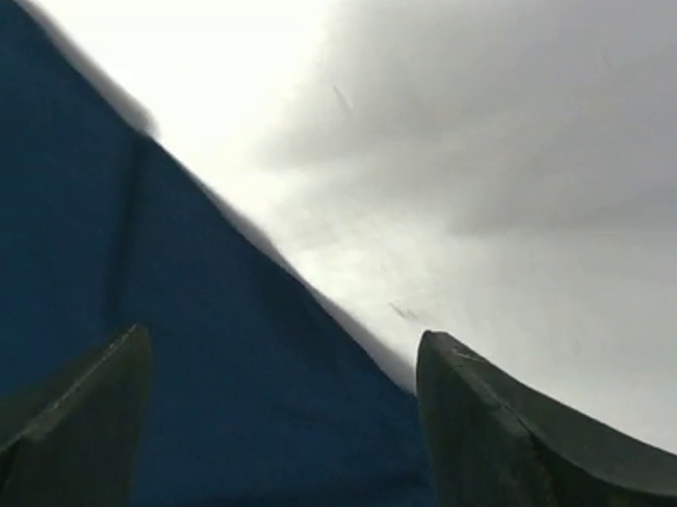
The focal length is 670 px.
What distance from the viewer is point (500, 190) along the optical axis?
16.9 cm

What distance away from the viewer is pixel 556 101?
158 millimetres

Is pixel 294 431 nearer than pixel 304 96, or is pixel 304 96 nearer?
pixel 304 96

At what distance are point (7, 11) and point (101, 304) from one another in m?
0.089

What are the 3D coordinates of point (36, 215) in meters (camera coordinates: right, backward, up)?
(-0.092, -0.198, 0.011)

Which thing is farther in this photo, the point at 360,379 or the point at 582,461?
the point at 360,379

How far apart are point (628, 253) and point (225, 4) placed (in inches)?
4.57

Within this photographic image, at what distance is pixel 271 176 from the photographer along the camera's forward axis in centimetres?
17.9

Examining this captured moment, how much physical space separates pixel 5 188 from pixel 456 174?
132 millimetres

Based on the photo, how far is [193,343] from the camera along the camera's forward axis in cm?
20.5

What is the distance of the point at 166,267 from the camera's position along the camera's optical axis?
0.646ft

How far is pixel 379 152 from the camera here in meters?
0.171

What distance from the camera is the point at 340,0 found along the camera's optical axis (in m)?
0.157

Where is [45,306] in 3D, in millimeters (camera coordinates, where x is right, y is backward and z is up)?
(-95, -211, -17)

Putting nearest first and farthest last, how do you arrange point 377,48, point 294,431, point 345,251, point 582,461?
point 582,461, point 377,48, point 345,251, point 294,431

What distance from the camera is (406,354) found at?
194 millimetres

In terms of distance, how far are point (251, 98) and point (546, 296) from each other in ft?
0.302

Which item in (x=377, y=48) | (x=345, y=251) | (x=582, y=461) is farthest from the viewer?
(x=345, y=251)

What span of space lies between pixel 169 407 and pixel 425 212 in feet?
0.348

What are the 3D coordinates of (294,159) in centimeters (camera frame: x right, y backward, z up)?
(-1.2, -17.6, 2.5)

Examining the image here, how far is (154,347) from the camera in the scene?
0.684 ft

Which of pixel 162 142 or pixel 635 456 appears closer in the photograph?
pixel 635 456
